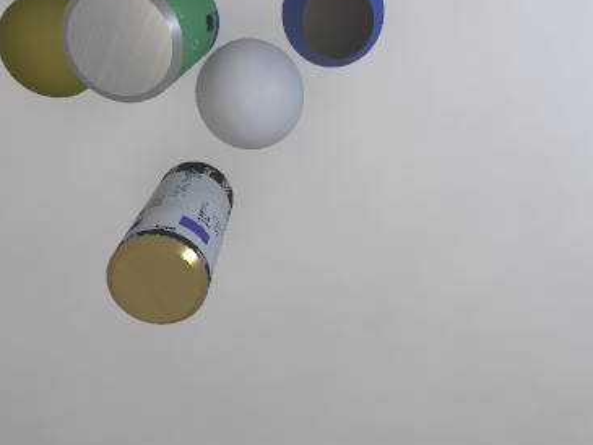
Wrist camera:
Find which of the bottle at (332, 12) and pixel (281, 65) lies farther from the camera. Pixel (281, 65).
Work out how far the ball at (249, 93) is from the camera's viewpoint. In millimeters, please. Approximately 333 mm.
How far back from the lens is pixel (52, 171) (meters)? Approximately 0.421 m.
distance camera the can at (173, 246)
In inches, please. Approximately 11.7 in.
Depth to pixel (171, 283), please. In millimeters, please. Approximately 303 mm.
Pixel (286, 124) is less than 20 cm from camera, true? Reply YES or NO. NO.
